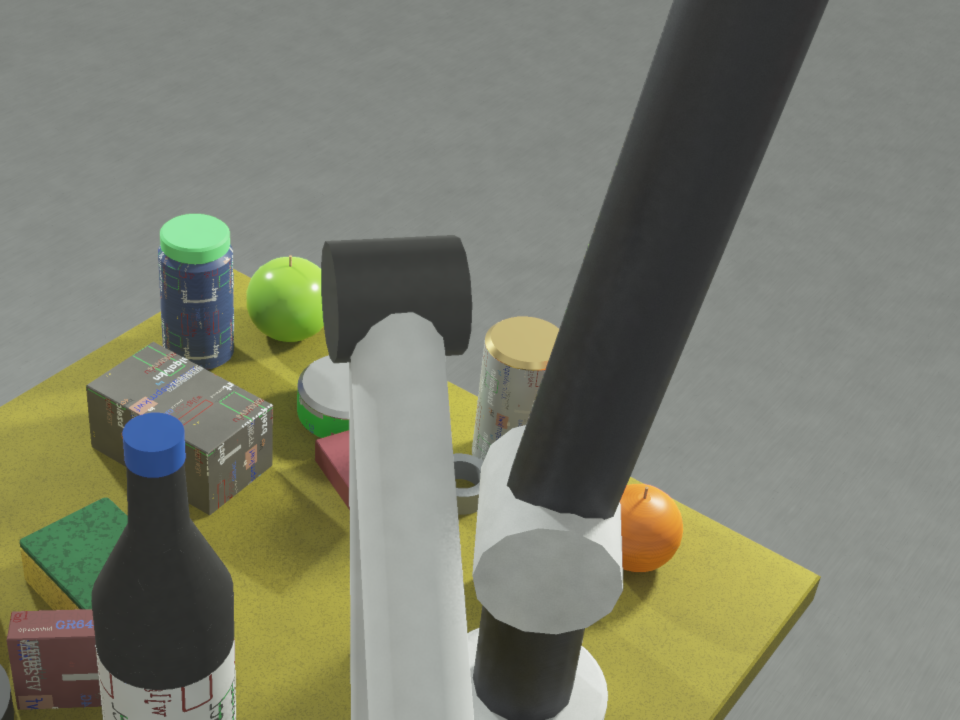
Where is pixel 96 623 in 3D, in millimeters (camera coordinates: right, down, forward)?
(-205, 141, 782)

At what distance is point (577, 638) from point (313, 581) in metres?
0.240

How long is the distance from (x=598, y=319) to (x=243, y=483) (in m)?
0.466

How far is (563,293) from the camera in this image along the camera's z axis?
2.635 metres

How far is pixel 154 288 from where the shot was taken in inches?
99.75

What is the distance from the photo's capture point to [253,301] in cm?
125.2

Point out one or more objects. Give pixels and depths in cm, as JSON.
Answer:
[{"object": "box", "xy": [205, 412], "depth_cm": 110.3}]

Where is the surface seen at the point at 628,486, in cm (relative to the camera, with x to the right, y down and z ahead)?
(11.1, 9.5, 109.1)

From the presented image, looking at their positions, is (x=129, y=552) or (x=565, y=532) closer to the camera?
(x=129, y=552)

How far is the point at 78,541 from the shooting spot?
1020 mm

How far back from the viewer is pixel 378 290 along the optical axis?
635 mm

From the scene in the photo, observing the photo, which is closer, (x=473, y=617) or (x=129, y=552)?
(x=129, y=552)

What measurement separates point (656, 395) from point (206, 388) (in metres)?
0.461

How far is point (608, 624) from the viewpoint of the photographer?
105.7cm

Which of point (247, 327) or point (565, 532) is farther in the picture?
point (247, 327)

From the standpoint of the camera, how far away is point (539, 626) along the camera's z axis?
2.823 ft

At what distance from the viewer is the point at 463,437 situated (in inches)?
47.48

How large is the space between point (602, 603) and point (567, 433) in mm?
117
